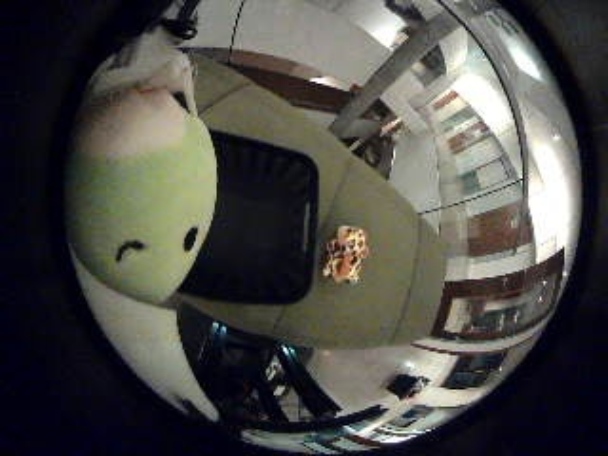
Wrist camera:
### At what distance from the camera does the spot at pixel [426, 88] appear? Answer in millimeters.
3557

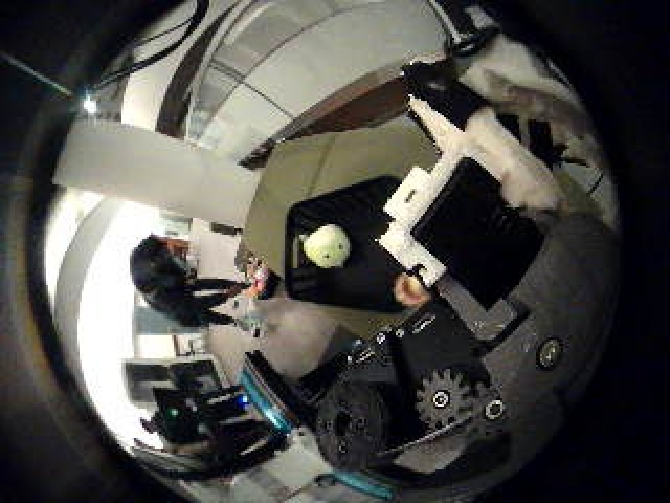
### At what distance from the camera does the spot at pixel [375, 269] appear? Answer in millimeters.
450

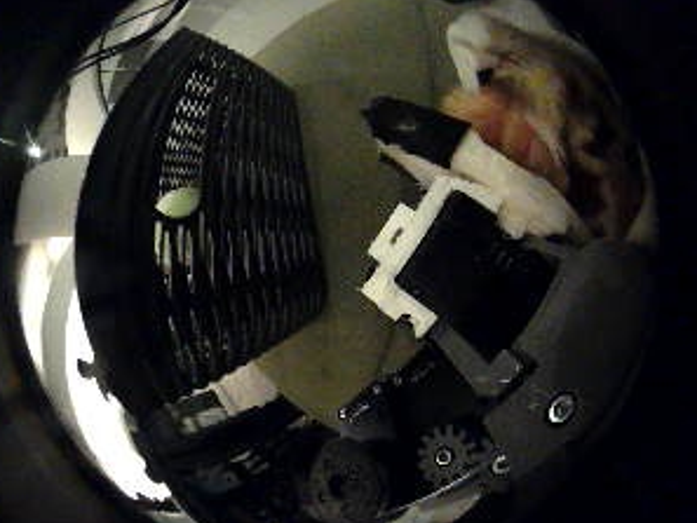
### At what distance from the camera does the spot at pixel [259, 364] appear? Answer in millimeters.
252

